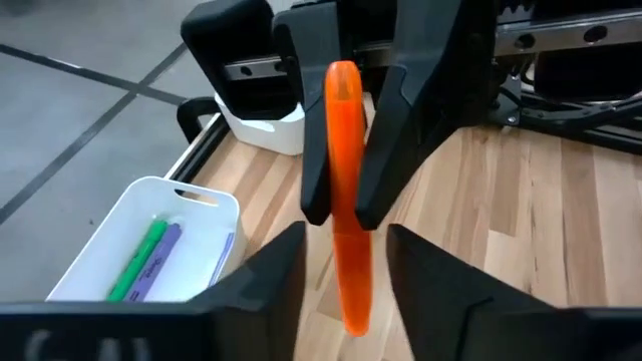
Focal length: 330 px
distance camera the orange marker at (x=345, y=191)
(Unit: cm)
9.5 cm
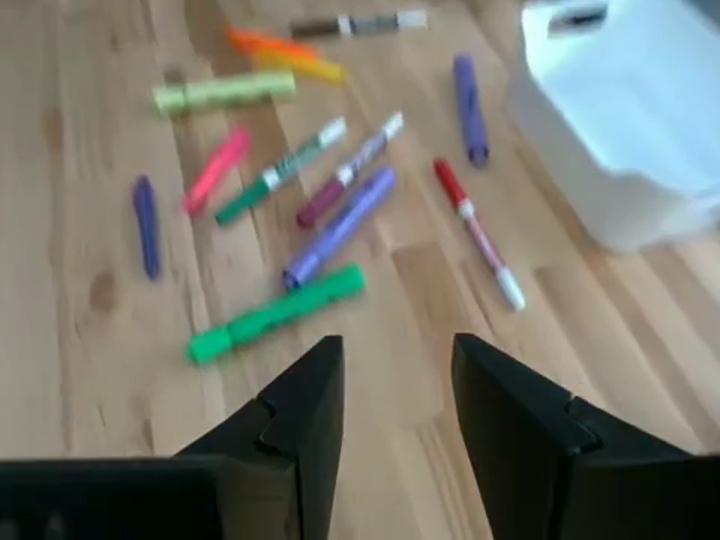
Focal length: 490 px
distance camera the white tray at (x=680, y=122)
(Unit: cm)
39.9 cm
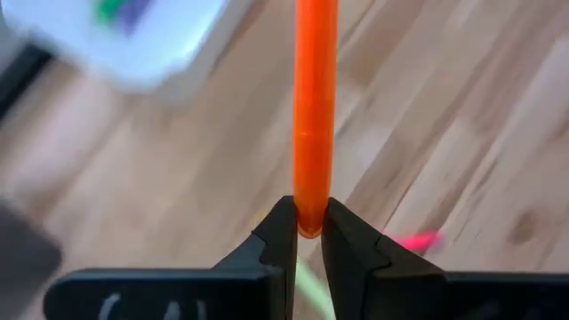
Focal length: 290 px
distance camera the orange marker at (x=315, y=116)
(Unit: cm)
8.4 cm
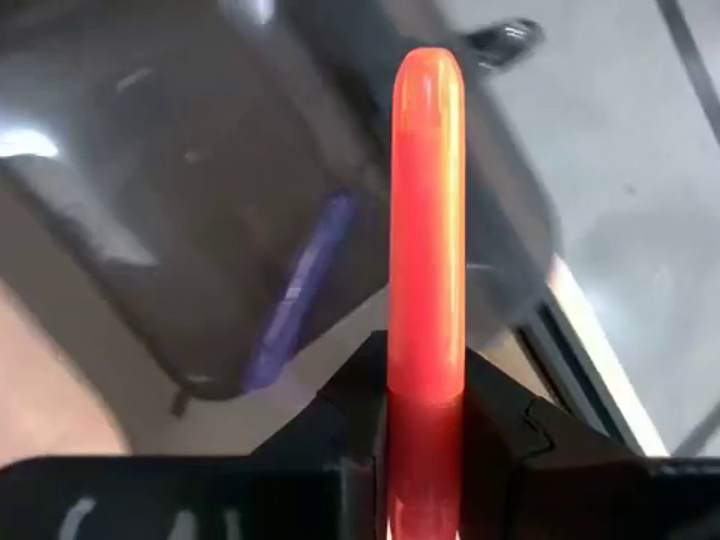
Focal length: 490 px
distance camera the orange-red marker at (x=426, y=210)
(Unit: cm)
7.7 cm
